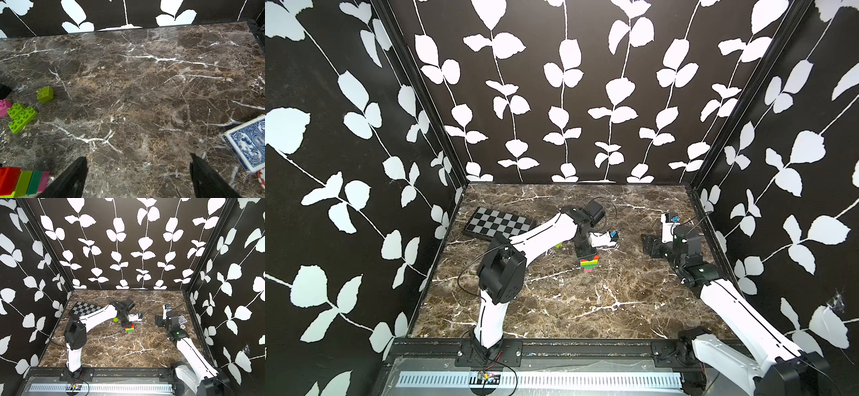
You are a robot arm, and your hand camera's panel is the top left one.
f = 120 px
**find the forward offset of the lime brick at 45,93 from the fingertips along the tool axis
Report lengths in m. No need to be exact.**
about 0.23 meters

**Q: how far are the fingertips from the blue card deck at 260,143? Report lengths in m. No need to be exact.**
about 0.25 meters

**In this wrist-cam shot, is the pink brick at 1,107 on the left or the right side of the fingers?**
left

